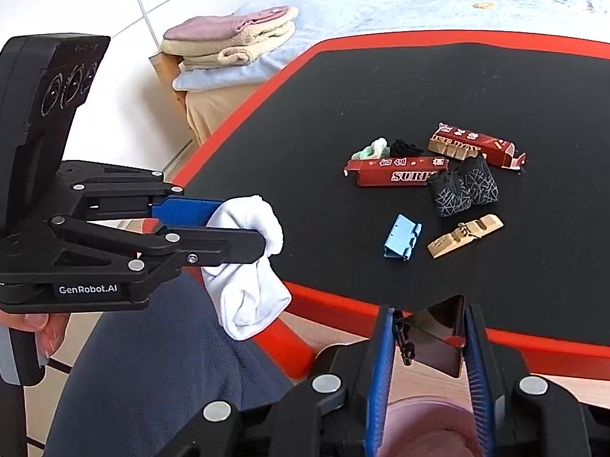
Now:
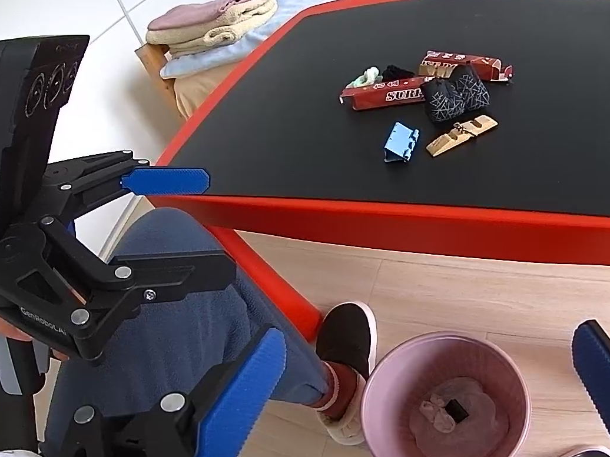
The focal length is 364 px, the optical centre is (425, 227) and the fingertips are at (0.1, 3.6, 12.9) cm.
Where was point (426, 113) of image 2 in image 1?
[431, 203]
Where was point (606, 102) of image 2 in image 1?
out of view
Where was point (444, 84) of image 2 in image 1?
[453, 179]
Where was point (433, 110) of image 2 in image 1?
[438, 207]
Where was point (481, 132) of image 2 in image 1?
[485, 234]
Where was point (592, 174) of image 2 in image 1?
[592, 293]
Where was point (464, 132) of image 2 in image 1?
[468, 235]
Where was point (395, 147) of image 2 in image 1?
[396, 245]
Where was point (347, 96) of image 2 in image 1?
[351, 169]
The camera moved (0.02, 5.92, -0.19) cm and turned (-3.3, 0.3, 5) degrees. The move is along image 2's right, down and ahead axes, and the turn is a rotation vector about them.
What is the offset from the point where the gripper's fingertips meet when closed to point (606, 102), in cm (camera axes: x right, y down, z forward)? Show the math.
In image 1: out of view, so can't triangulate
Estimated depth ≈ 27.5 cm
Right of the camera ≈ 15.7 cm
Down from the camera ≈ -10.9 cm
Offset = (right, down, depth) - fingertips = (15.7, -10.9, 27.5) - (0.1, 3.6, 12.9) = (15.6, -14.5, 14.6) cm
If I closed now, would that point be between the fingertips? no
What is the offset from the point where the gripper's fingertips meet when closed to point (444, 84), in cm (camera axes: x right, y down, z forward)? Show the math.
In image 1: (453, 179)
Lens distortion: too large to triangulate
Estimated depth ≈ 27.0 cm
Right of the camera ≈ 1.5 cm
Down from the camera ≈ -11.2 cm
Offset = (right, down, depth) - fingertips = (1.5, -11.2, 27.0) - (0.1, 3.6, 12.9) = (1.4, -14.8, 14.1) cm
If I closed now, would that point be between the fingertips? no
